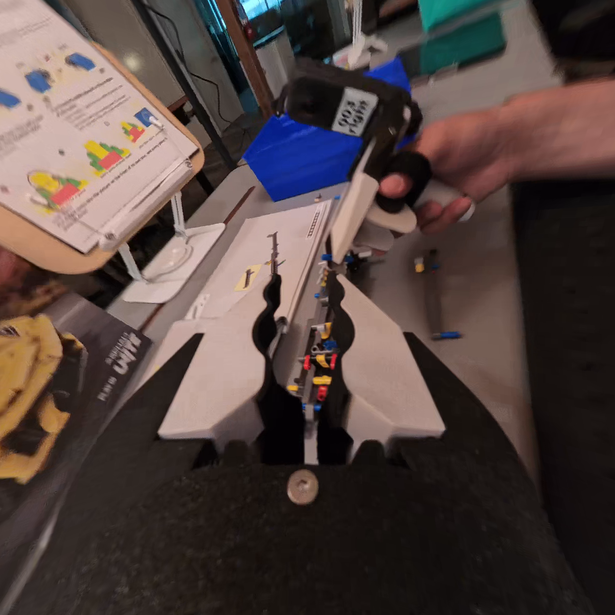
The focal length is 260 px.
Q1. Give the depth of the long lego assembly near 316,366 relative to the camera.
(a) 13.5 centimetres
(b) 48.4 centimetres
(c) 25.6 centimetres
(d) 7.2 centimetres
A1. c

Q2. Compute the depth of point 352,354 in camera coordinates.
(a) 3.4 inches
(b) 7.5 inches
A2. a

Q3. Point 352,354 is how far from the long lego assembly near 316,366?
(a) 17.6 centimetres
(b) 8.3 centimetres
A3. a

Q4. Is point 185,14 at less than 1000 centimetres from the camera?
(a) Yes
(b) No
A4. a

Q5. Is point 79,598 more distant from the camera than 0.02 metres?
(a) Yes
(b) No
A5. a

